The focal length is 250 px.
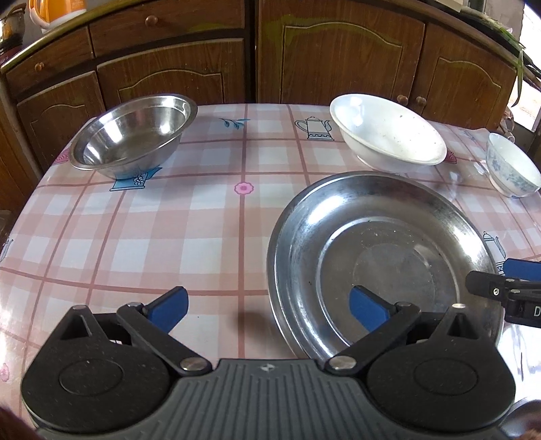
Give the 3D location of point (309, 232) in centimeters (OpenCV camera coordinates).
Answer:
(3.2, 0.1, 20.0)

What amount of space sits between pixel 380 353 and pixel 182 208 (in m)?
0.214

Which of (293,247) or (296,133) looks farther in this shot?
(296,133)

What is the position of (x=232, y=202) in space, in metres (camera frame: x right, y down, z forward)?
(-0.035, -0.027, 0.238)

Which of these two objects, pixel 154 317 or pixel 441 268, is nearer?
pixel 154 317

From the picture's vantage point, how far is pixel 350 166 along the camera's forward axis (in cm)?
27.9

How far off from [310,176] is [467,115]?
2.071 feet

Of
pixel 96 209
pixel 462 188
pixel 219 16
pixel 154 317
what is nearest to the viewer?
pixel 154 317

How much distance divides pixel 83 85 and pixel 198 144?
0.473m

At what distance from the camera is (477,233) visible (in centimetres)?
18.5

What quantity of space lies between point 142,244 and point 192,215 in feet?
0.178

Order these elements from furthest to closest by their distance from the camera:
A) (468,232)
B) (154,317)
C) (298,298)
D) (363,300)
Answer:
(468,232), (298,298), (363,300), (154,317)

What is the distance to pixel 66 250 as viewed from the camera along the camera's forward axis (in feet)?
0.640

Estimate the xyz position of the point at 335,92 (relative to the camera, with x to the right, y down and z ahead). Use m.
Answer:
(0.151, -0.315, 0.503)

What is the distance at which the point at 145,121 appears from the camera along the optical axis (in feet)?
0.951

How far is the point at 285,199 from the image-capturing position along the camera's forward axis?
0.242 metres

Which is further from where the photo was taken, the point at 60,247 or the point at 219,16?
the point at 219,16

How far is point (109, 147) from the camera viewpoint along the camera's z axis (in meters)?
0.274

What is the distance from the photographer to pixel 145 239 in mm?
210

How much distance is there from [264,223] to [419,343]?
175 mm

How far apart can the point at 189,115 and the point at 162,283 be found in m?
0.190

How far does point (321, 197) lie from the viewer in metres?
0.212

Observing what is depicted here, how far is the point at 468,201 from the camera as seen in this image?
10.20 inches
